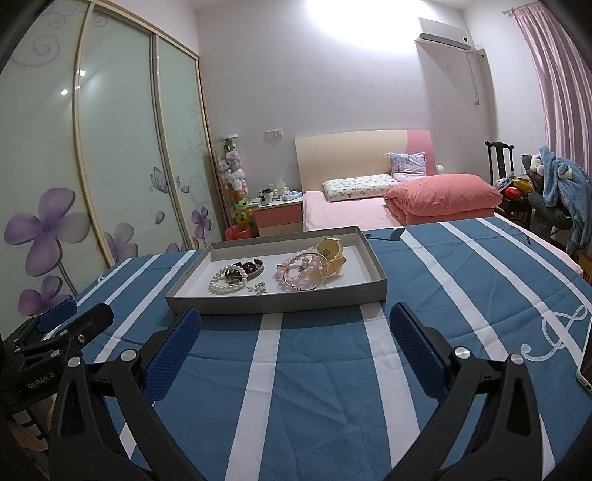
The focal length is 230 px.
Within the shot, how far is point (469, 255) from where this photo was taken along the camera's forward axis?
1.089 feet

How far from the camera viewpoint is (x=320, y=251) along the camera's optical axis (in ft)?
1.354

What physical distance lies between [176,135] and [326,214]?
1375 millimetres

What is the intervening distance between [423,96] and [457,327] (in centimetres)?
266.1

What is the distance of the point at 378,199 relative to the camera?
5.792ft

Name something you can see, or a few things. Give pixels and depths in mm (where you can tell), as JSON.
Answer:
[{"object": "metal bangle", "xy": [261, 269]}, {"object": "white pearl bracelet", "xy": [221, 286]}, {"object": "thin bangle", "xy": [299, 276]}, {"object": "shallow grey tray", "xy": [273, 303], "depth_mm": 292}]

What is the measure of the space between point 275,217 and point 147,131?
53.28 inches

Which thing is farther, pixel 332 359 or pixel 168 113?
pixel 168 113

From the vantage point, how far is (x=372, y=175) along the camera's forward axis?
6.865ft

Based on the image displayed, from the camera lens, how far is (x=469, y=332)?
191mm

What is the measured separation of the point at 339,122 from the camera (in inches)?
81.40

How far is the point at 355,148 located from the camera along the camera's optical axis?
82.56 inches

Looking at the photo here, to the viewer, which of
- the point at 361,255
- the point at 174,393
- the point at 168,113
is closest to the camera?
the point at 174,393

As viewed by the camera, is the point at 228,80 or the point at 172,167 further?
the point at 228,80

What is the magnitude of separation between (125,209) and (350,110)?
214.6cm

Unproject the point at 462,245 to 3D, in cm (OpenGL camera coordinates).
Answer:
(33.6, -1.1, -37.1)

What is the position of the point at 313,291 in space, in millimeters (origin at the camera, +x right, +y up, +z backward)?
(22, -64, -281)

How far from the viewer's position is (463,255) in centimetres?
33.6
